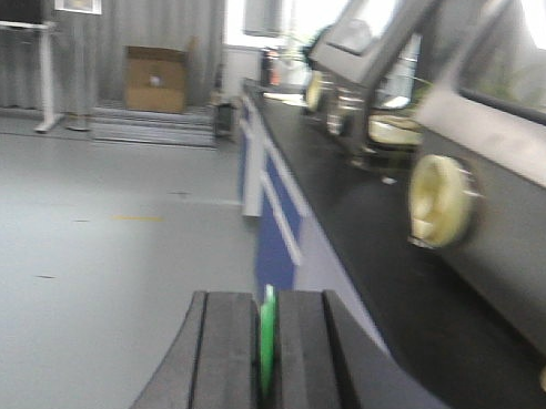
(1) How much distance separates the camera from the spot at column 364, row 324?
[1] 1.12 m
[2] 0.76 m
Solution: [2] 0.76 m
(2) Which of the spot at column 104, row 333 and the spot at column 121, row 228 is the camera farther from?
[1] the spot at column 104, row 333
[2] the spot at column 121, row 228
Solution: [2] the spot at column 121, row 228
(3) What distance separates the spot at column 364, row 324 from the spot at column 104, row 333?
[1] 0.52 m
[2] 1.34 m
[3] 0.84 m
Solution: [2] 1.34 m
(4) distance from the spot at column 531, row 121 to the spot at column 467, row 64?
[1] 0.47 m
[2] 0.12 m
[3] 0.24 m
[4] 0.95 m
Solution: [3] 0.24 m
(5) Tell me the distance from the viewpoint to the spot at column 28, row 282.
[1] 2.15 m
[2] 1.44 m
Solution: [1] 2.15 m
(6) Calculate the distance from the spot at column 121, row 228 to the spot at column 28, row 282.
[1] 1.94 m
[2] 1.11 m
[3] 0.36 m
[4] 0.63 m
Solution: [4] 0.63 m
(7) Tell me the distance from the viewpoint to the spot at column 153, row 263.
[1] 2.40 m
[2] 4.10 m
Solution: [1] 2.40 m
